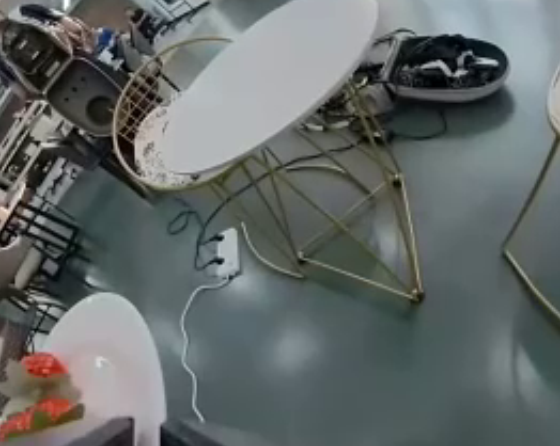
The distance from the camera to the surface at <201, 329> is 122 cm.
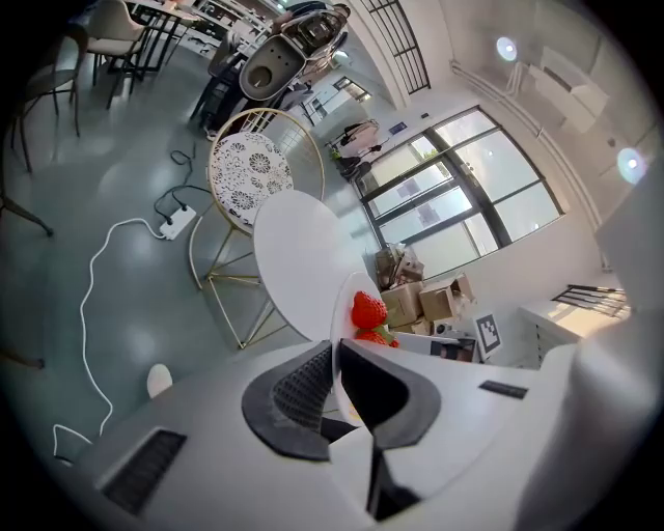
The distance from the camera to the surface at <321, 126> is 360 cm.
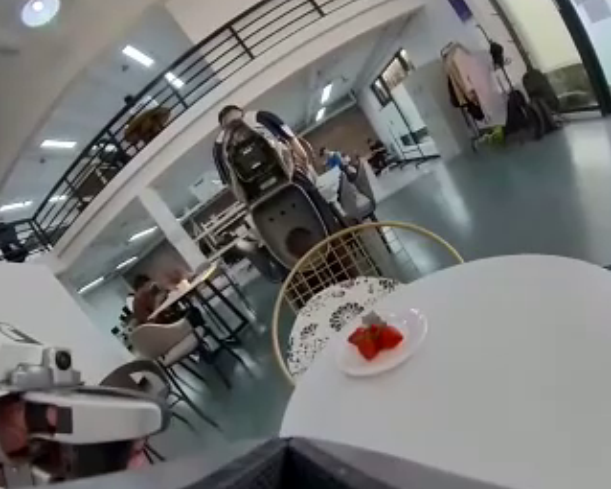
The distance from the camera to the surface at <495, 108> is 343 cm.
